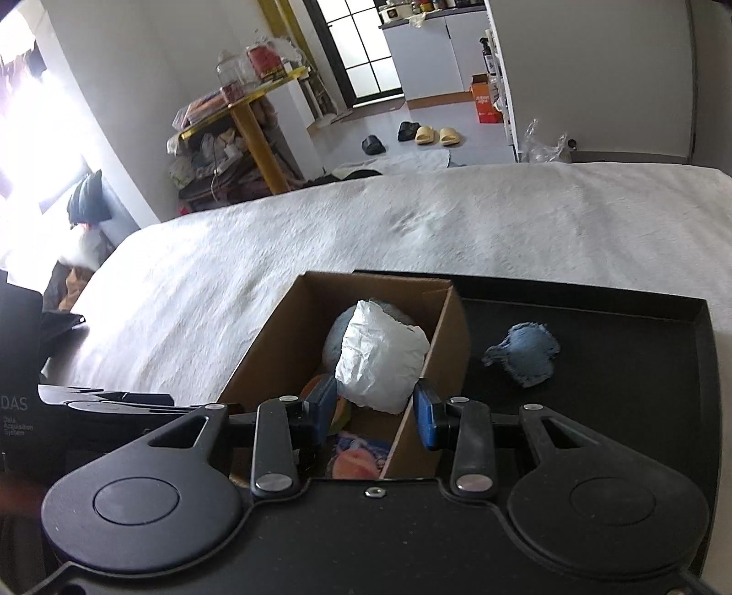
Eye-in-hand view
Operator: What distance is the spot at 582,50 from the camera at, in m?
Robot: About 0.810 m from the camera.
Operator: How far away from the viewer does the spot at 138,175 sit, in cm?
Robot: 114.2 cm, roughly.
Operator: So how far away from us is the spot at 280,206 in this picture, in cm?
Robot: The depth is 66.6 cm.
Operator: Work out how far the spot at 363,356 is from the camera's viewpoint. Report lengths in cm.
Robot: It's roughly 12.3 cm from the lens.
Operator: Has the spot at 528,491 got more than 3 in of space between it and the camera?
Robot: No.
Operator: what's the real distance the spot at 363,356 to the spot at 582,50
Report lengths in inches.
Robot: It's about 55.1 in.
